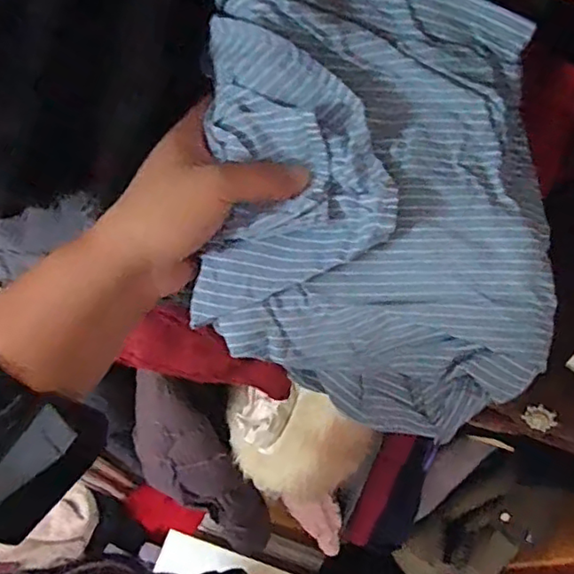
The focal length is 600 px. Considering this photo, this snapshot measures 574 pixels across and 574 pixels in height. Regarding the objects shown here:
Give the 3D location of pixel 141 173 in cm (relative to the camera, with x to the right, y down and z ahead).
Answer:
(-7.3, -5.7, 30.8)

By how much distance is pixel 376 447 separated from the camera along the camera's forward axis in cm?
121.6

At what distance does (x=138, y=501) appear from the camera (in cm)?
190.6

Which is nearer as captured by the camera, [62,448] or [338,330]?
[62,448]

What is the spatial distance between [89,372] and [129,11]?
193mm

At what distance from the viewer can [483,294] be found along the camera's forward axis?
1.027ft

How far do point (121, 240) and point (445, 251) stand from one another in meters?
0.16

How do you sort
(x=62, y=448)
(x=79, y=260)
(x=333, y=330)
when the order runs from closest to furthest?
(x=62, y=448) < (x=79, y=260) < (x=333, y=330)

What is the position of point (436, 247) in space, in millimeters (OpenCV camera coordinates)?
(79, -20, 314)

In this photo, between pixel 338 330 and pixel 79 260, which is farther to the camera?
pixel 338 330

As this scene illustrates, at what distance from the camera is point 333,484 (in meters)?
1.23

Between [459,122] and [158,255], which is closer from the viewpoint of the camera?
[158,255]

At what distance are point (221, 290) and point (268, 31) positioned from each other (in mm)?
130

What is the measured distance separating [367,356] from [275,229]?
86mm

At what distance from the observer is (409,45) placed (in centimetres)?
32.4

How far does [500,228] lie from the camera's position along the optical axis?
1.031 ft

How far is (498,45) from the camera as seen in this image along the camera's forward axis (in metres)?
0.34

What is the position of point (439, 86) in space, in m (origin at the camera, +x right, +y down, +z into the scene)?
(0.083, -0.108, 0.326)

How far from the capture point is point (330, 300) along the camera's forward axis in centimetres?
31.5

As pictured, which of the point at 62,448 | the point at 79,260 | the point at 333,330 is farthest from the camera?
the point at 333,330

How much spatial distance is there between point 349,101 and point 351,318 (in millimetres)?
112

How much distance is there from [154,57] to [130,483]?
178.6 cm

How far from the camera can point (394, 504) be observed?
1218 millimetres
